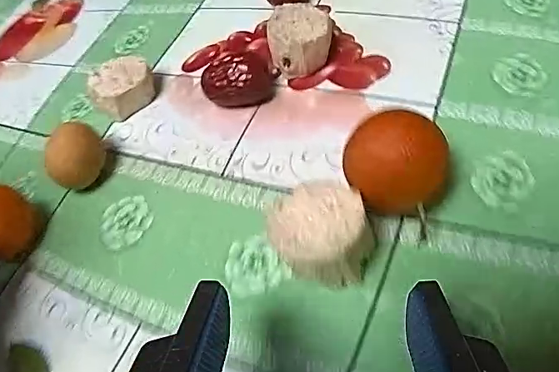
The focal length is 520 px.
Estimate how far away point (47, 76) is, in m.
0.261
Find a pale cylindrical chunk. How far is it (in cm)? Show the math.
Location: (320, 231)
Edges: (300, 185), (341, 286)
Size in the image = √((341 − 300)² + (286 − 185)²) = 109 px
Physical size ≈ 3.1 cm
Distance from the camera = focal length × physical size ÷ size in the image = 520 × 3.1 ÷ 109 = 14.8 cm
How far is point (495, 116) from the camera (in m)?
0.173
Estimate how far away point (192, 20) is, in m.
0.254
